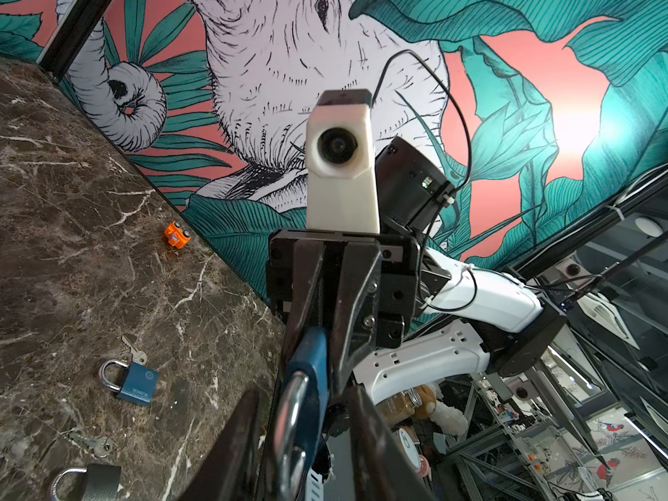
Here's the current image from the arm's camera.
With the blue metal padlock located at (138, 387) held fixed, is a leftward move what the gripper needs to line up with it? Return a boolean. true
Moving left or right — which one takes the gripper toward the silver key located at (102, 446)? left
